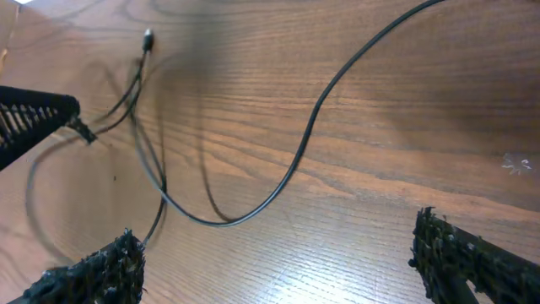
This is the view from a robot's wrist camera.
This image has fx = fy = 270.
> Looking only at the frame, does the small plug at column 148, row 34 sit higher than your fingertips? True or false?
True.
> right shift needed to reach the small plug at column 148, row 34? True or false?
False.
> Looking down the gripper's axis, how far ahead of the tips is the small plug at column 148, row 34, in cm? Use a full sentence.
Counting only the direction the gripper points, the small plug at column 148, row 34 is ahead of the jaw tips by 39.3 centimeters.
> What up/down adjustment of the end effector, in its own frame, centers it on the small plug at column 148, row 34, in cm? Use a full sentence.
For the arm to point straight at the small plug at column 148, row 34, its up/down shift in the tool frame is 6.0 centimeters up.
